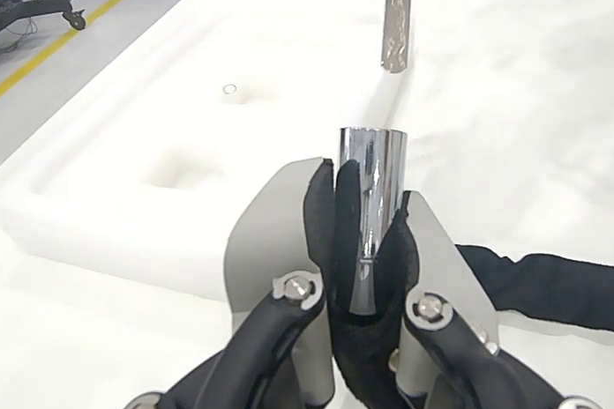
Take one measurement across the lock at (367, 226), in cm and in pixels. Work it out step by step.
Real size ≈ 4.9 cm
Endpoints: (361, 313), (374, 127)
Size in pixels = √((374 - 361)² + (313 - 127)²) = 186 px
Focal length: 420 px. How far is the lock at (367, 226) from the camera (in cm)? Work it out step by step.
Depth = focal length · real size / size in pixels = 420 · 4.9 / 186 = 11.1 cm
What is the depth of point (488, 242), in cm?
25.5
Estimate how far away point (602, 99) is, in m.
0.35
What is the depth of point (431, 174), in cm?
30.0
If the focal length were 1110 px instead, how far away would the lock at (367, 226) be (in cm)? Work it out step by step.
Depth = focal length · real size / size in pixels = 1110 · 4.9 / 186 = 29.2 cm
